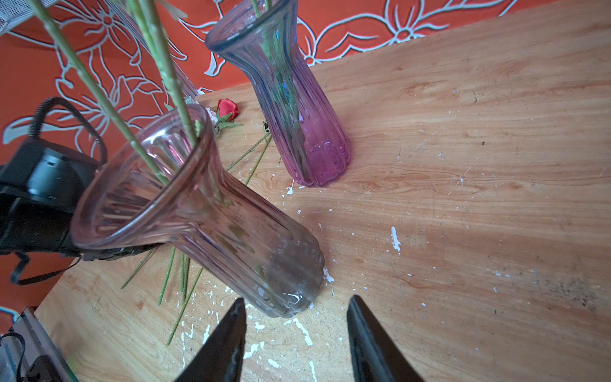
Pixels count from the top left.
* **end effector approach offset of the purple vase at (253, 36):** 6 inches
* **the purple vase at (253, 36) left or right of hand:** left
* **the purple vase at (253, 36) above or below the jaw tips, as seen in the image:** above
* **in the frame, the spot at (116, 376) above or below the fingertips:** below
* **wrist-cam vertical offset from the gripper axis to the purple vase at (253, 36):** 4 inches up
